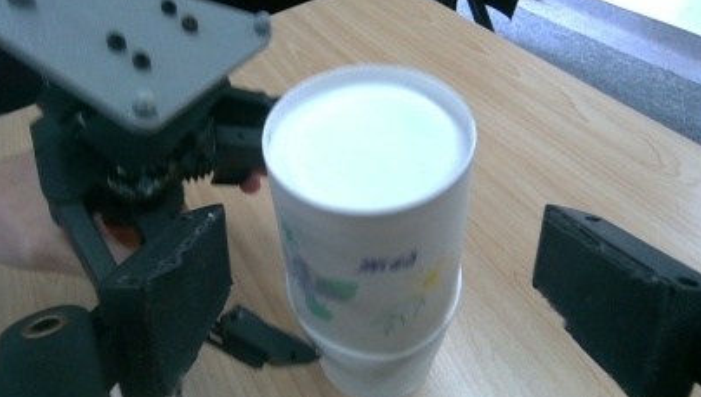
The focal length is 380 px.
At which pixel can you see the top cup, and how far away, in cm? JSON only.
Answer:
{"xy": [372, 208], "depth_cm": 8.6}

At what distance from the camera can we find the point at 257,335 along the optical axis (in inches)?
5.54

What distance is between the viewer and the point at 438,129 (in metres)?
0.104

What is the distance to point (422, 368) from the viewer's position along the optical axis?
179 mm

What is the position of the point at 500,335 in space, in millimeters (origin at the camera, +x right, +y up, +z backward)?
(95, -87, -238)

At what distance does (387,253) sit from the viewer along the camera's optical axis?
3.63 inches

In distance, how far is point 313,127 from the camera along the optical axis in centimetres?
10.6

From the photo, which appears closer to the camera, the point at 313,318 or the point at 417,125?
the point at 417,125

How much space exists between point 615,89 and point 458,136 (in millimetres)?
1567

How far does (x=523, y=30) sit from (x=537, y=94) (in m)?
1.460

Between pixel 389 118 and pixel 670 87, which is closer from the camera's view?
pixel 389 118

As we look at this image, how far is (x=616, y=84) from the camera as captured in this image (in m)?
1.343

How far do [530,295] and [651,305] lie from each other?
210mm

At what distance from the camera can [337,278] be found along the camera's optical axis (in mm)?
101

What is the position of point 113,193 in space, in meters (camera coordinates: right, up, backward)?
(-0.082, 0.002, -0.129)

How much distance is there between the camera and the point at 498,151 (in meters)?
0.333

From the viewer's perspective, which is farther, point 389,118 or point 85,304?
point 85,304

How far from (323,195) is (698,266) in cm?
29.8
